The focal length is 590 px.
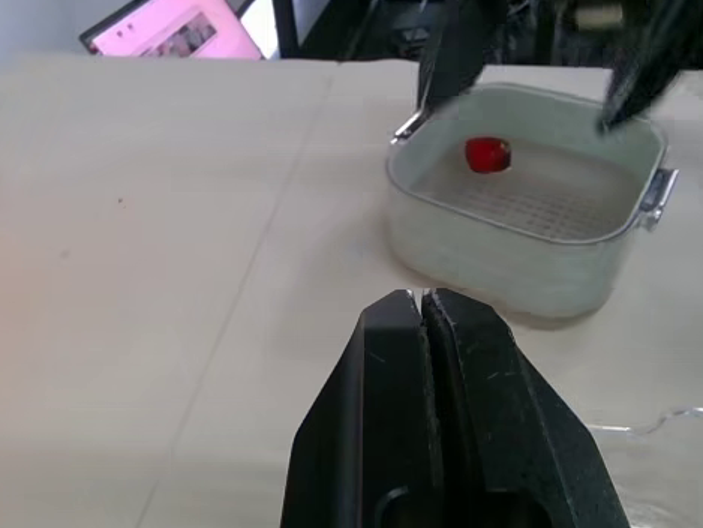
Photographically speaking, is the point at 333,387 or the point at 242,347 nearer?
the point at 333,387

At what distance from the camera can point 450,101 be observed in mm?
205

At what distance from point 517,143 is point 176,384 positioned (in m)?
0.289

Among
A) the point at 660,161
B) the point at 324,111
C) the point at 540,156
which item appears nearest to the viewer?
the point at 660,161

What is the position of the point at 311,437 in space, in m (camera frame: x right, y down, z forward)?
(-0.005, 0.020, 0.067)

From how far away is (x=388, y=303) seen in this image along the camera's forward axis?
0.275 ft

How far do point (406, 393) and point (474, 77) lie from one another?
166 millimetres

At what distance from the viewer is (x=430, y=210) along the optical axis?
12.87 inches

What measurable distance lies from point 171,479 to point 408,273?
188 mm

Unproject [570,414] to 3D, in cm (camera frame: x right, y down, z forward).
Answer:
(2.5, 1.7, 6.6)

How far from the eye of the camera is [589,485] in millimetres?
60

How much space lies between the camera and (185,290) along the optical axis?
15.42 inches

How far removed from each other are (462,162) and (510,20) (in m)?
0.208

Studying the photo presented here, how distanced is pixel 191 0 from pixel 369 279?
776 millimetres

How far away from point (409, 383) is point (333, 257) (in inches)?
13.35

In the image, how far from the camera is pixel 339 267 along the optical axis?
1.303ft

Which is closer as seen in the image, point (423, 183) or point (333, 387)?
point (333, 387)

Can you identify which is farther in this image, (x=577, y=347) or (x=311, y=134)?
(x=311, y=134)

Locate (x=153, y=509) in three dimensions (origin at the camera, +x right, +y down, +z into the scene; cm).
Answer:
(-9.5, 11.8, 28.4)

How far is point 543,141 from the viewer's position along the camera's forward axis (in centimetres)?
42.4

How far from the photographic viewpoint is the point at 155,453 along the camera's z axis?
1.002 ft

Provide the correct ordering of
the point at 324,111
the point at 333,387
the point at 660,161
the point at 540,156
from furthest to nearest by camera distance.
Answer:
the point at 324,111, the point at 540,156, the point at 660,161, the point at 333,387

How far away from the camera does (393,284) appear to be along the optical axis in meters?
0.383
